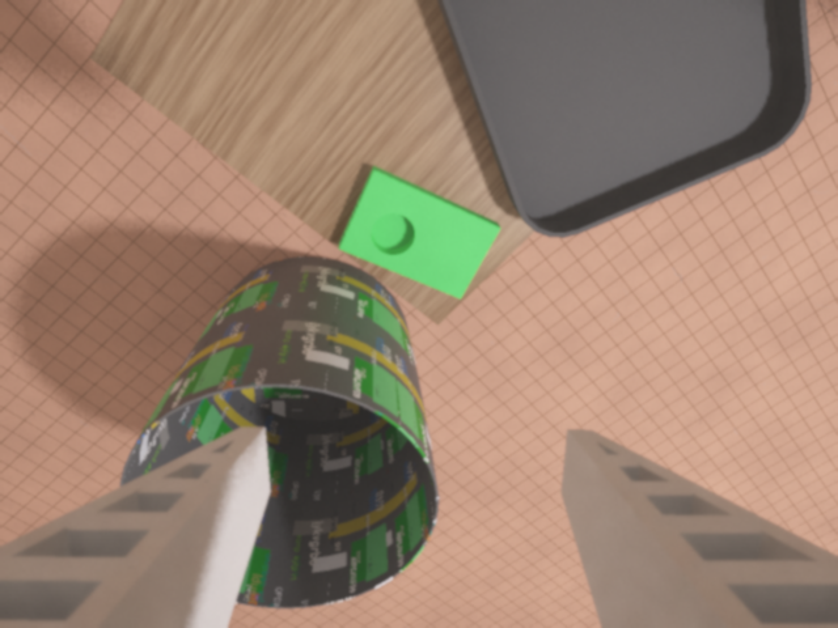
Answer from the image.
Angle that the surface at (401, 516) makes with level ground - 88 deg
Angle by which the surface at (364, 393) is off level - 89 deg
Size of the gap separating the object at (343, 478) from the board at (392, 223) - 0.9 cm
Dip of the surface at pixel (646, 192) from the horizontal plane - 88 deg
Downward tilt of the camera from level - 61 deg
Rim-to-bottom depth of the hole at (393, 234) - 0.8 cm
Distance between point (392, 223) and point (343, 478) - 14.6 cm
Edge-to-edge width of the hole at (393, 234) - 2.3 cm
